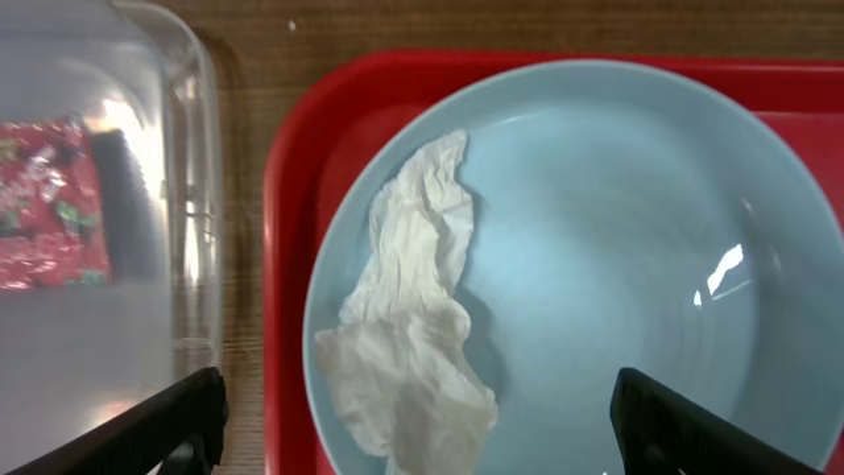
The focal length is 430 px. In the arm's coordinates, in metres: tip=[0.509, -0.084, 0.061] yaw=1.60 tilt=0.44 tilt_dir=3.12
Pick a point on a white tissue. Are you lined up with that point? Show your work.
White tissue: pixel (412, 329)
Spot straight below the gripper: (415, 334)
Error right in the picture: about -0.002 m
Error up in the picture: about 0.001 m
Picture right, in the arm's axes = (cos(yaw), sin(yaw)) = (cos(1.60), sin(1.60)) = (-0.029, 1.000)
Picture up, in the arm's axes = (-sin(yaw), cos(yaw)) = (-1.000, -0.029)
Move = error right * picture right + error up * picture up = -0.002 * (-0.029, 1.000) + 0.001 * (-1.000, -0.029) = (-0.001, -0.002) m
New position = tip + move = (0.509, -0.084) + (-0.001, -0.002) = (0.508, -0.086) m
Distance to move = sqrt((-0.001)^2 + (-0.002)^2) = 0.002 m
Lined up (within 0.02 m)? 0.002 < 0.02, so yes
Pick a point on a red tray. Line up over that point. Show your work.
Red tray: pixel (298, 198)
Spot straight below the gripper: (415, 334)
Error right in the picture: about -0.043 m
Error up in the picture: about 0.046 m
Picture right, in the arm's axes = (cos(yaw), sin(yaw)) = (cos(1.60), sin(1.60)) = (-0.029, 1.000)
Picture up, in the arm's axes = (-sin(yaw), cos(yaw)) = (-1.000, -0.029)
Move = error right * picture right + error up * picture up = -0.043 * (-0.029, 1.000) + 0.046 * (-1.000, -0.029) = (-0.045, -0.044) m
New position = tip + move = (0.509, -0.084) + (-0.045, -0.044) = (0.464, -0.128) m
Distance to move = sqrt((-0.045)^2 + (-0.044)^2) = 0.063 m
Lined up to begin with (within 0.02 m)? 0.063 >= 0.02, so no
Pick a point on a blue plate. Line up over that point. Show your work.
Blue plate: pixel (620, 226)
Spot straight below the gripper: (415, 334)
Error right in the picture: about 0.078 m
Error up in the picture: about 0.038 m
Picture right, in the arm's axes = (cos(yaw), sin(yaw)) = (cos(1.60), sin(1.60)) = (-0.029, 1.000)
Picture up, in the arm's axes = (-sin(yaw), cos(yaw)) = (-1.000, -0.029)
Move = error right * picture right + error up * picture up = 0.078 * (-0.029, 1.000) + 0.038 * (-1.000, -0.029) = (-0.040, 0.077) m
New position = tip + move = (0.509, -0.084) + (-0.040, 0.077) = (0.469, -0.007) m
Distance to move = sqrt((-0.040)^2 + 0.077^2) = 0.087 m
Lined up to begin with (within 0.02 m)? 0.087 >= 0.02, so no
